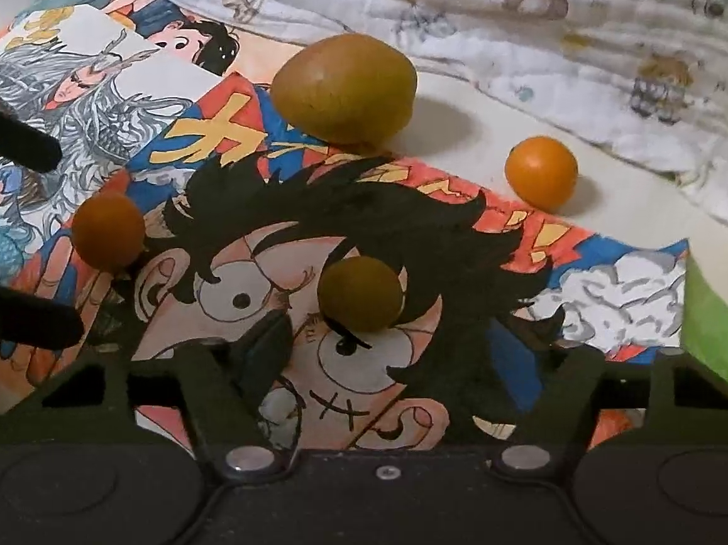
Query: If you flipped this picture across its vertical axis, on which side of the small brown fruit @ (x=361, y=291) would the small orange fruit @ (x=107, y=230) be: left or right?
Result: right
Query: For someone standing across from the camera and looking straight back at it, is the large brown fruit @ (x=346, y=97) to the right or left of the small orange fruit @ (x=107, y=230)?
Result: left
Query: A point one quarter of the way from the tiny orange @ (x=541, y=172) toward the small brown fruit @ (x=361, y=291) lies on which side of the tiny orange @ (x=541, y=172), right or left?
Result: left
Query: Which edge of the photo, left or right, is the tiny orange @ (x=541, y=172) nearer to?
Result: right
